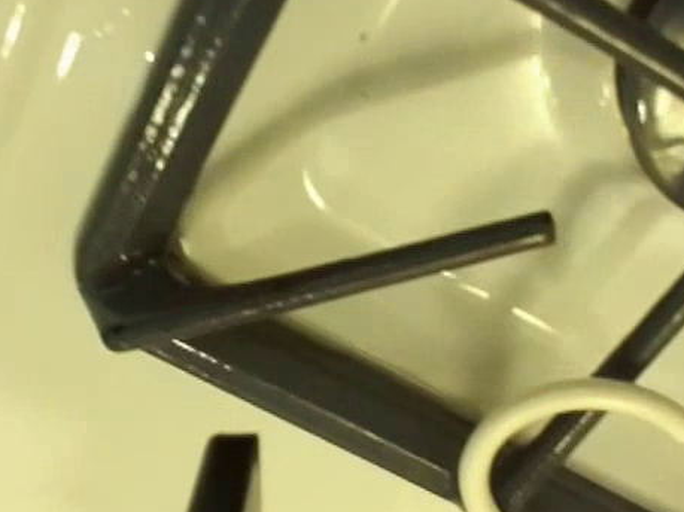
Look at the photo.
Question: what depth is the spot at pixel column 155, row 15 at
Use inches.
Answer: 9.1

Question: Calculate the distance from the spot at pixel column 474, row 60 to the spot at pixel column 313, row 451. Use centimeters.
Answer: 11.3

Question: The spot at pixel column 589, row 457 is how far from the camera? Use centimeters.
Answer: 30.0

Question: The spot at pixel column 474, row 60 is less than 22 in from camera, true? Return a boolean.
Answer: true

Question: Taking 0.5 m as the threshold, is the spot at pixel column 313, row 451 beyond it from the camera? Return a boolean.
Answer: false

